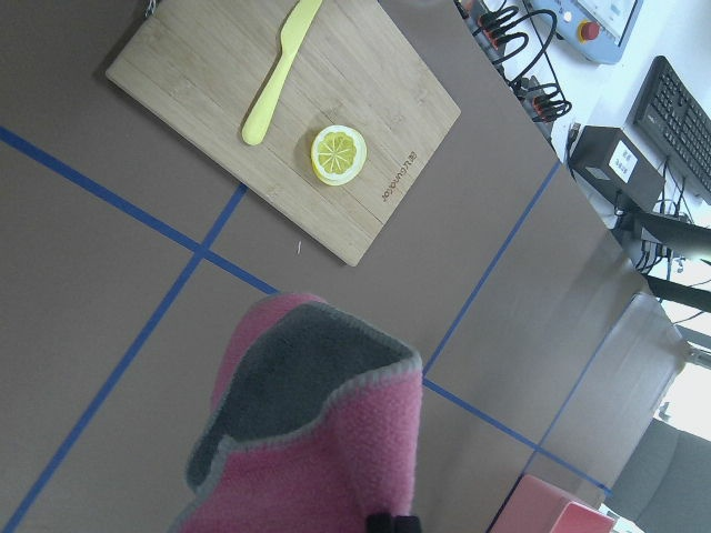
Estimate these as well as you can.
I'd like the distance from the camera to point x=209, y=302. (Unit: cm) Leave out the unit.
55.4

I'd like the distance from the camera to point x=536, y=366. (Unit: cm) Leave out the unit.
92.5

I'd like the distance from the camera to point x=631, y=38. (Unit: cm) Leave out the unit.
97.0

